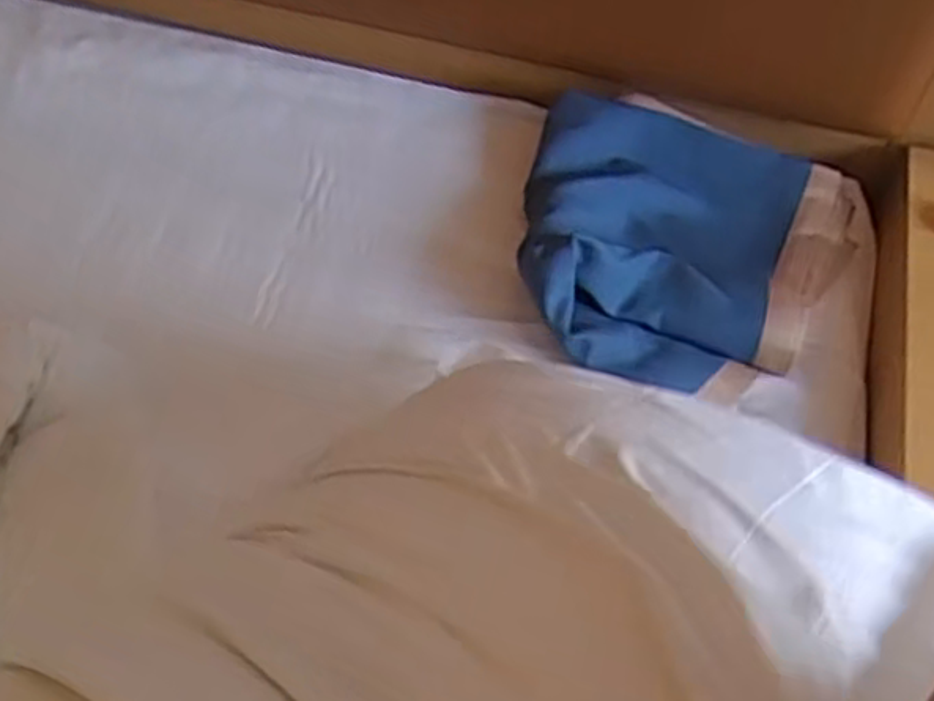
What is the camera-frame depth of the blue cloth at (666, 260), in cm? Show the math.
Edges: (539, 147), (854, 243)
Actual size parallel to the image plane ≈ 32.6 cm
Size in pixels = √((854 - 539)² + (243 - 147)²) = 329 px
Focal length ≈ 1040 px
Distance = focal length × actual size / size in pixels = 1040 × 32.6 / 329 = 103.1 cm
